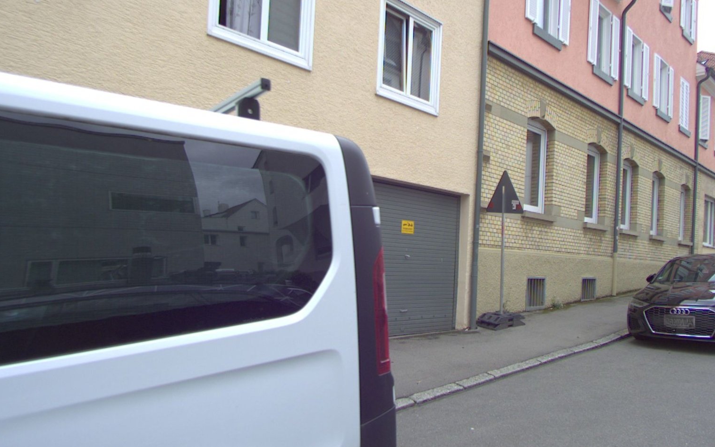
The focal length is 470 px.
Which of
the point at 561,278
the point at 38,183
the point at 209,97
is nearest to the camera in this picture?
the point at 38,183

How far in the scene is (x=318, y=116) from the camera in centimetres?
155

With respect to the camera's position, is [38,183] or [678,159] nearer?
[38,183]

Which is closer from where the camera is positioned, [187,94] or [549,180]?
[187,94]

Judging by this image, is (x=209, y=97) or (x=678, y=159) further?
(x=678, y=159)

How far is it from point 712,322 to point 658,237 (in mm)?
9307

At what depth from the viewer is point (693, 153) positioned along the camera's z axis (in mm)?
16705

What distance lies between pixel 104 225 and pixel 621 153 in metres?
14.0

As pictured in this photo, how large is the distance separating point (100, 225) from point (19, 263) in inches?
7.4

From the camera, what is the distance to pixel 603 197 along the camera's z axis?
12540mm

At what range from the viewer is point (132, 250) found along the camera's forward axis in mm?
1225

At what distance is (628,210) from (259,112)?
49.2ft

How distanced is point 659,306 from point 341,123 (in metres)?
7.57

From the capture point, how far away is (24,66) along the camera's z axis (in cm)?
116

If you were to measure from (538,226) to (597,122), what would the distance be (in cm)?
379

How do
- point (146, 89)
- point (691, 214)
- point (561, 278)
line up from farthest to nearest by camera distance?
point (691, 214) → point (561, 278) → point (146, 89)

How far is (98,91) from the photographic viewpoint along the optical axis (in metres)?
1.29

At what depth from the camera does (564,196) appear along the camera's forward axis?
1087cm

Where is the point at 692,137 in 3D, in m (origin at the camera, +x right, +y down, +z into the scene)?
(11.96, -2.96, 16.92)

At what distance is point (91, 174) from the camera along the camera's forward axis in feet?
3.92

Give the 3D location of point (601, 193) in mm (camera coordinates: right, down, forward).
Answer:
(6493, -760, 12532)

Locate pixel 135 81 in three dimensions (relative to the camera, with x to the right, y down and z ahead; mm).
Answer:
(-575, -352, 1225)

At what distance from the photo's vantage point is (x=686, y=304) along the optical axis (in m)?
7.00
